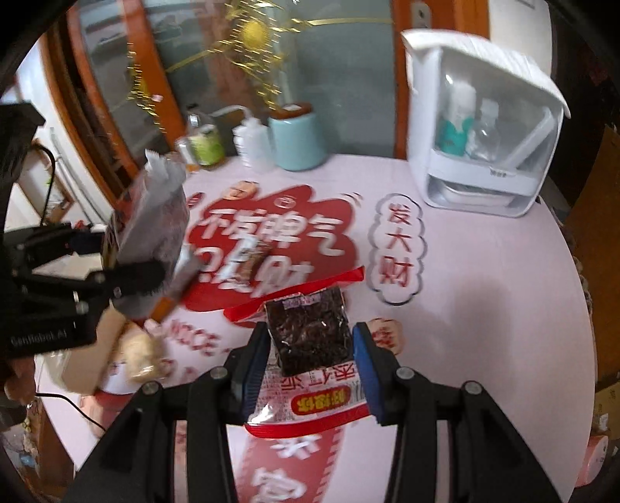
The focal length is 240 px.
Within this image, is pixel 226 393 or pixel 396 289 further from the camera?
pixel 396 289

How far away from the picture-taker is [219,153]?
1.774ft

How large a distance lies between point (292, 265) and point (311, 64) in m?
0.441

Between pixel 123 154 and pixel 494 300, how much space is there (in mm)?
1314

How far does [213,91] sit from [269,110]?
17.5 centimetres

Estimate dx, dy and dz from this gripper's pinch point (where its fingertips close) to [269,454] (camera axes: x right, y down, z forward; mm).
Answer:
(-45, 165, 63)

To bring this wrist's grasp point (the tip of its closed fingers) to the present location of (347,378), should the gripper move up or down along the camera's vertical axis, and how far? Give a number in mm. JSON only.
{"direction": "down", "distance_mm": 19}

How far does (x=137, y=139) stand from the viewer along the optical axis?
69.7cm

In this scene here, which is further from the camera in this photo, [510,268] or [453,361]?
[510,268]

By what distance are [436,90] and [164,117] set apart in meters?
0.730

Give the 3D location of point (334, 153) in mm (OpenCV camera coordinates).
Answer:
(61, -291, 558)

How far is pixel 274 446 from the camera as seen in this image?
19.7 cm

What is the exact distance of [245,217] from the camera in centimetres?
41.9

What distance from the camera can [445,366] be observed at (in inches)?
8.72

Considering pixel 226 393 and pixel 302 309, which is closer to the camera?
pixel 226 393

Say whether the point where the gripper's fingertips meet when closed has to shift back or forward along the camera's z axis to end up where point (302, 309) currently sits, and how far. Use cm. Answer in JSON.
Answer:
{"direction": "back", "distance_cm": 1.8}

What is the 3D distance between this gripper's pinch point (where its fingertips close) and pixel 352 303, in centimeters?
16.8

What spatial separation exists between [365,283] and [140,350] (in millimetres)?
325

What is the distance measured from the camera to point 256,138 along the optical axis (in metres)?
0.442

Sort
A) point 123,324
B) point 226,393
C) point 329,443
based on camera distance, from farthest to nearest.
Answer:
point 123,324, point 329,443, point 226,393

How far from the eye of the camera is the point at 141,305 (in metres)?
0.121

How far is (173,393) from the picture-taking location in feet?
0.212

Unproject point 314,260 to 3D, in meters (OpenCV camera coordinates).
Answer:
(0.005, -0.008, 0.337)

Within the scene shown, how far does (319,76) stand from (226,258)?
1.430ft

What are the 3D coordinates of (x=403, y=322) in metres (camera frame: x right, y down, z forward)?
(0.111, 0.067, 0.264)

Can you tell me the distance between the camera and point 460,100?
0.724 ft

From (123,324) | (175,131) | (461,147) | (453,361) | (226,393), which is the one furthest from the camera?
(175,131)
